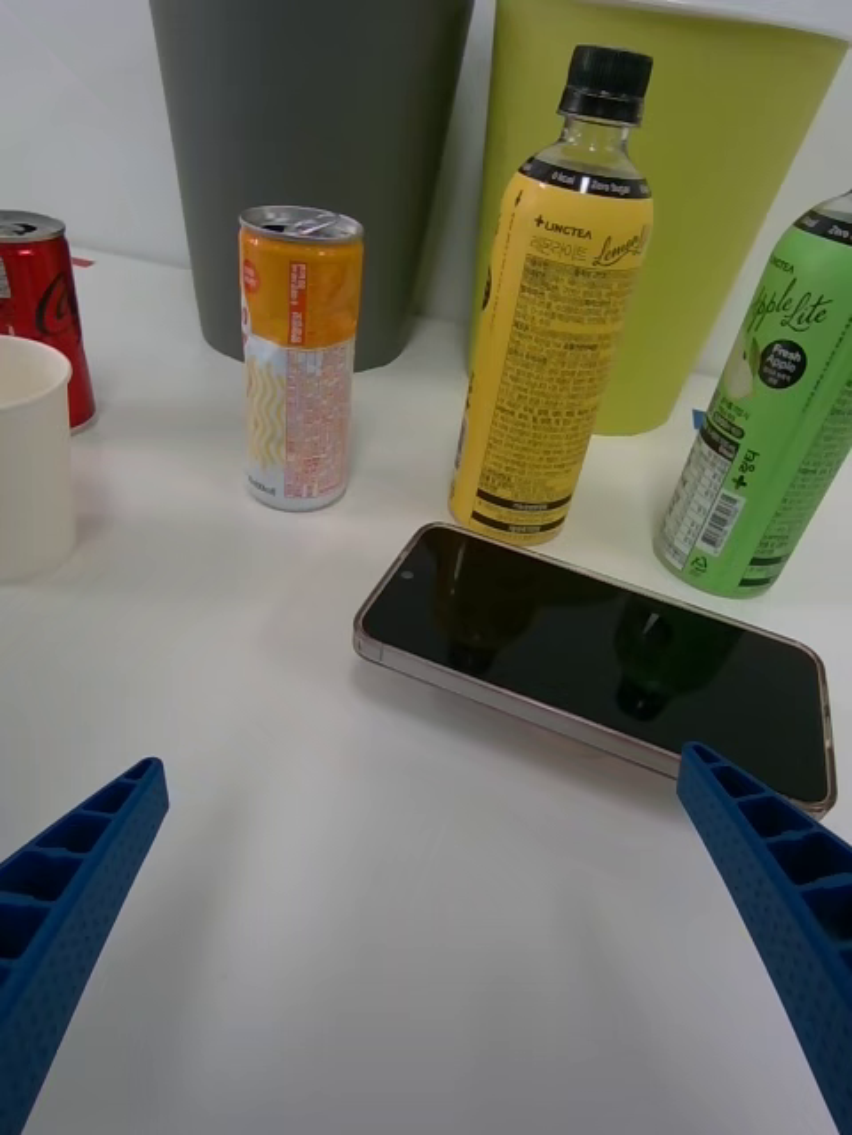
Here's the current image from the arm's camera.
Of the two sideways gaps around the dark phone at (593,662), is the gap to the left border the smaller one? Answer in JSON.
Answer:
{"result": "no"}
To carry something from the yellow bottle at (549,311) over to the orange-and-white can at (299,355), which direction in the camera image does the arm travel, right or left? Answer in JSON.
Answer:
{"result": "left"}
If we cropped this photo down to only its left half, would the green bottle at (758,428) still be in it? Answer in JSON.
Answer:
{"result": "no"}
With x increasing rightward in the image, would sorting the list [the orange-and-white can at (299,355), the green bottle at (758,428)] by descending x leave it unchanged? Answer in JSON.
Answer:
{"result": "no"}
